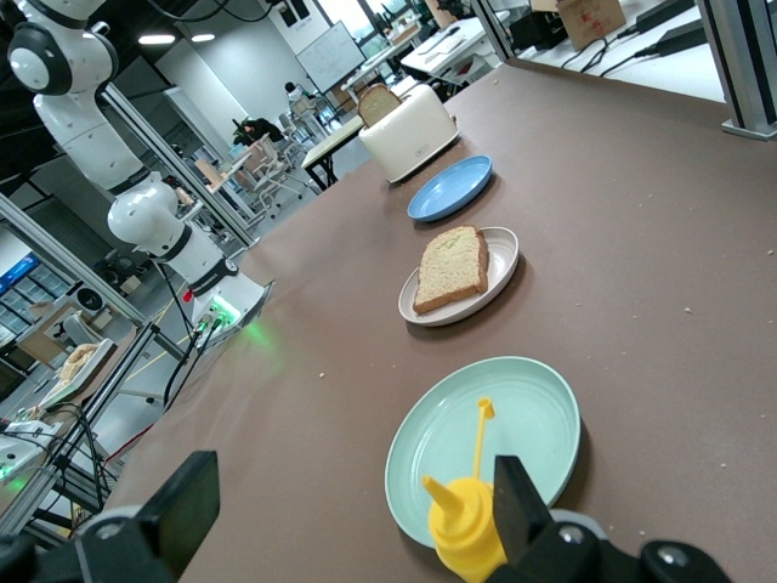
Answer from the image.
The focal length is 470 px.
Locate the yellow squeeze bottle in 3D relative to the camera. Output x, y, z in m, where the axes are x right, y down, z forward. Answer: (0.034, 0.114, 0.226)
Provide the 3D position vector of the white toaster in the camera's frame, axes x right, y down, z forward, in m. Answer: (0.070, -0.421, 1.194)
